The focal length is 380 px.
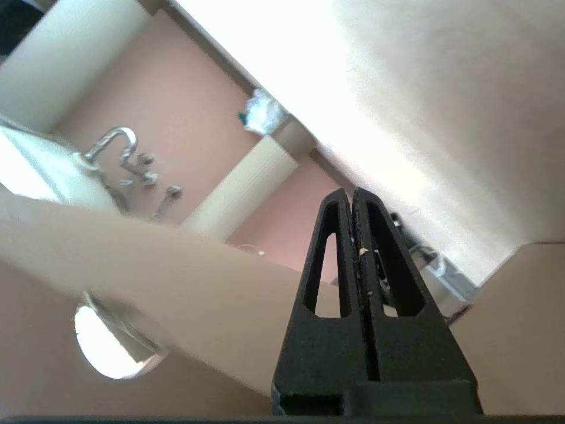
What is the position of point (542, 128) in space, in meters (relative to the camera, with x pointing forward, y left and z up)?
(0.212, -0.156, 0.050)

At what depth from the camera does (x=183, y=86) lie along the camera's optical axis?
1.702 meters

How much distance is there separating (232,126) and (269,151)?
17.97 inches

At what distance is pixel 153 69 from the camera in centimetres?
172.9

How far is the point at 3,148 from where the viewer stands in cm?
131.7

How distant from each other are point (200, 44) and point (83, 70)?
1.620 ft

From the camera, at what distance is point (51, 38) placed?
1500 millimetres

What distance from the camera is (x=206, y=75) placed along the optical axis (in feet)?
5.530

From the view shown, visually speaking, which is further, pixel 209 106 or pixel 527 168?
pixel 209 106

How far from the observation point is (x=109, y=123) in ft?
5.751

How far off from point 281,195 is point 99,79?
96.3 cm

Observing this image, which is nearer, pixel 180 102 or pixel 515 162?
pixel 515 162

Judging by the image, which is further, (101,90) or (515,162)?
(101,90)

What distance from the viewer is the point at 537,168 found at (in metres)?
0.254

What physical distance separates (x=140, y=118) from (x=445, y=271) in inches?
55.94

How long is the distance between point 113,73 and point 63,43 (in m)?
0.240

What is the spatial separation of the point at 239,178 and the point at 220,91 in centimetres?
56.3

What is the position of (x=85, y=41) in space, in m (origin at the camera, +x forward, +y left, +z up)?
(1.594, 0.784, 0.683)

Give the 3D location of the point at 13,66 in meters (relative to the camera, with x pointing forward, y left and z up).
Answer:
(1.473, 0.975, 0.531)

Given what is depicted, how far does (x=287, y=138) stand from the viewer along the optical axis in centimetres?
125.8

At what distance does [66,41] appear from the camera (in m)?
1.546
